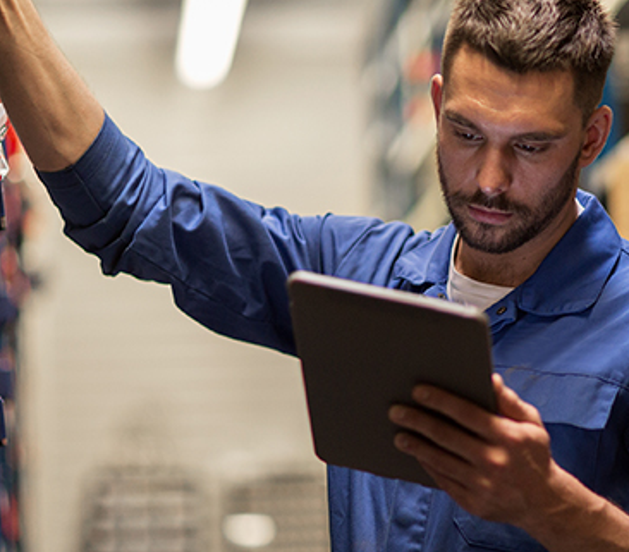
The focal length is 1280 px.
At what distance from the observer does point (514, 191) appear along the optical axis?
1.91 metres

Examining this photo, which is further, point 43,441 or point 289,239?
point 43,441

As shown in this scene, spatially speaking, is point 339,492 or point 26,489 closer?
point 339,492

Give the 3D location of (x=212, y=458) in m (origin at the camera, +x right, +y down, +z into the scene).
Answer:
(-0.73, 1.30, 9.14)

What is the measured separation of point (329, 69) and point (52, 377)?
315cm

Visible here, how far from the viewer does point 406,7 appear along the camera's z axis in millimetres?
8201

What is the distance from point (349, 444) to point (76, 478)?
7613 mm

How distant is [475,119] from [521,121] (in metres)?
0.07

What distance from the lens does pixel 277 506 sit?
8749 mm

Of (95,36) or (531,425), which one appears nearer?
(531,425)

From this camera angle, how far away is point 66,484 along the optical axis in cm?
895

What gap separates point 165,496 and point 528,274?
6887mm

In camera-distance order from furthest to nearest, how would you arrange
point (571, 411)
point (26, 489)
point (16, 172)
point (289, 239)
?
point (26, 489)
point (16, 172)
point (289, 239)
point (571, 411)

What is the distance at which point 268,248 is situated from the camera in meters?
2.15

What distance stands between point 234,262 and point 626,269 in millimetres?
641

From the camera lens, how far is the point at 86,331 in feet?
30.4

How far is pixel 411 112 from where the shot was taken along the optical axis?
7.48 metres

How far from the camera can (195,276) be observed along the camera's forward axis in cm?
212

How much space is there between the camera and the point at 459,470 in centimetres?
150

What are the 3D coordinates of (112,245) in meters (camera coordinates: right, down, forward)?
(-0.32, -0.05, 2.05)

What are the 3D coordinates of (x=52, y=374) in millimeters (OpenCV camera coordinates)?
(-1872, 700, 9176)

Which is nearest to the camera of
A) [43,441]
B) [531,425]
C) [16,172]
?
[531,425]

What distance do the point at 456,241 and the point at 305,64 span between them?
7.90m
